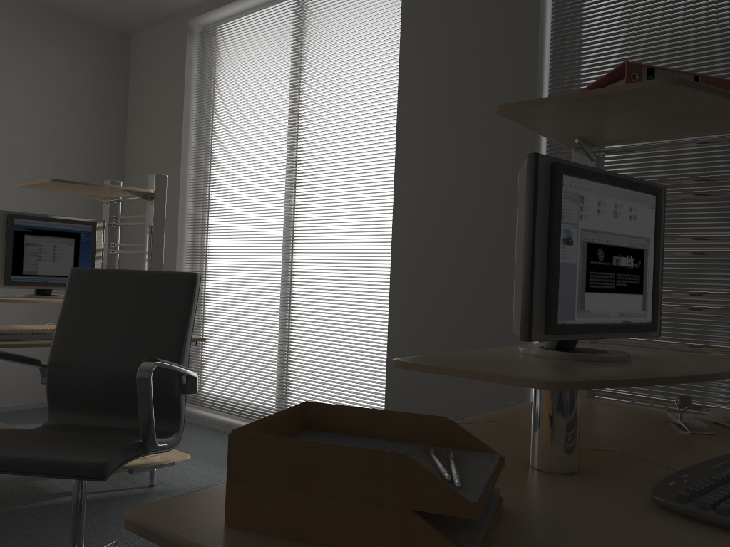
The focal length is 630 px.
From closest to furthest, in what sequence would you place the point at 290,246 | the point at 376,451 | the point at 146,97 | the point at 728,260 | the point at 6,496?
the point at 376,451 → the point at 728,260 → the point at 6,496 → the point at 290,246 → the point at 146,97

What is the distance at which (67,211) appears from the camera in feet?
15.9

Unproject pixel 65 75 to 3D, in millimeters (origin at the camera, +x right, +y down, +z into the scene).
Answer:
(-2277, -1507, 4815)

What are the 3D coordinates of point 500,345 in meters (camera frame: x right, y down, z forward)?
(0.63, 0.33, 2.95)

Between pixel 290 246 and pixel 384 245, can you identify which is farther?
pixel 290 246

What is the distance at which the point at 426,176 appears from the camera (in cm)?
326

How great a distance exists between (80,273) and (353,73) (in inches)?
82.1

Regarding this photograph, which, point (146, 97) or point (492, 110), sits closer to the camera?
point (492, 110)

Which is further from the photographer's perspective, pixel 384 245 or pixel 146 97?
pixel 146 97

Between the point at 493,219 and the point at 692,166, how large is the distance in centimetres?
86

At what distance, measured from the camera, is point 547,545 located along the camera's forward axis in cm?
75

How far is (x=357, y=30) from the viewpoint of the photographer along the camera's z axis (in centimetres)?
370

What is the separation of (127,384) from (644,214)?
1.70 metres

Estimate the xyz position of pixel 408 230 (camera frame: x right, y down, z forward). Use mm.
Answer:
(226, -226, 3319)

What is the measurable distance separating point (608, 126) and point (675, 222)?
1.15 m

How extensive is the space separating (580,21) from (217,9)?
107 inches

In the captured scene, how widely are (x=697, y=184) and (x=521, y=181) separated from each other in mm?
1580

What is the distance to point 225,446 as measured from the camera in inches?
152

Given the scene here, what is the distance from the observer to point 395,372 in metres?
3.34

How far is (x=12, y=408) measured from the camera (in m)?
4.56

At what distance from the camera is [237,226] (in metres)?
4.33

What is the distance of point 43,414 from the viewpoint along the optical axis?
448cm

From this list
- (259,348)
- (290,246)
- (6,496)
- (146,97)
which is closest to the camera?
(6,496)
